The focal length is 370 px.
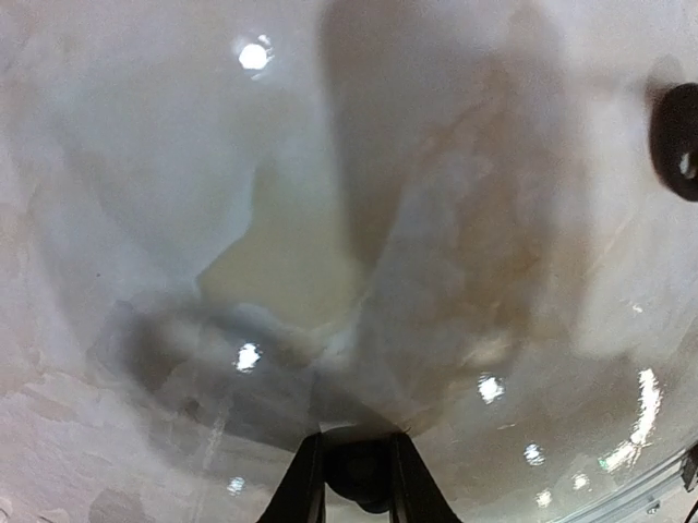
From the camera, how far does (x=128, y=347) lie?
7.6cm

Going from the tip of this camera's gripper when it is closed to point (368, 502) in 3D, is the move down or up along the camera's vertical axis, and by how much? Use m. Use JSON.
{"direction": "down", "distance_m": 0.019}

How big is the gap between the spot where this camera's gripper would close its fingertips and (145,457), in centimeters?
7.1

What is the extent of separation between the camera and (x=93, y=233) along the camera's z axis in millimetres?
62

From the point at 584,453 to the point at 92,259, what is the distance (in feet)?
0.525

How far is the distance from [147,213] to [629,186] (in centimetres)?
9.2

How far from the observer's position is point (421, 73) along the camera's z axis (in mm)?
51

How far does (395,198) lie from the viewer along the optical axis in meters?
0.060

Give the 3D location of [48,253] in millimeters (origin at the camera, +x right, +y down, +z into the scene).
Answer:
(-67, -1, 64)

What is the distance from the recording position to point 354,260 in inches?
2.58

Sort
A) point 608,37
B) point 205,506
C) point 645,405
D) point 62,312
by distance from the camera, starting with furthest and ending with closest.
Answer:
point 205,506, point 645,405, point 62,312, point 608,37

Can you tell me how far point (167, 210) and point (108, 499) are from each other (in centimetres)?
16.0

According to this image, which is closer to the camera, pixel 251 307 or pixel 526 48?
pixel 526 48

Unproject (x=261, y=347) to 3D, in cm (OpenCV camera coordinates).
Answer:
(-1.9, 1.8, 7.5)

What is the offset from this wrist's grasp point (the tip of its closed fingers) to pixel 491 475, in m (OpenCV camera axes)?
(0.046, 0.020, 0.011)

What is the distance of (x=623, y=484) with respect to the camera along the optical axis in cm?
12.6

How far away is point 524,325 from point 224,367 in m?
0.066

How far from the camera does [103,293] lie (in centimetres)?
6.9

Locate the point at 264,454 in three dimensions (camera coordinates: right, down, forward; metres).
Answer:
(-0.025, 0.056, 0.095)

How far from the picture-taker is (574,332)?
0.246ft

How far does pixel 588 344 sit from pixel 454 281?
4.4 cm

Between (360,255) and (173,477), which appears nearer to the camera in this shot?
(360,255)

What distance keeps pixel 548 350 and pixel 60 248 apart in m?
0.112

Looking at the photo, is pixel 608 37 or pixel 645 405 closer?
pixel 608 37

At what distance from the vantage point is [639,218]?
0.061 metres

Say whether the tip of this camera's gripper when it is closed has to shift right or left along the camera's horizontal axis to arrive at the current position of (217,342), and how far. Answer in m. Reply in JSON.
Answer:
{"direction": "left", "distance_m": 0.029}

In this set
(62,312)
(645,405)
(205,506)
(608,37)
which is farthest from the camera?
(205,506)
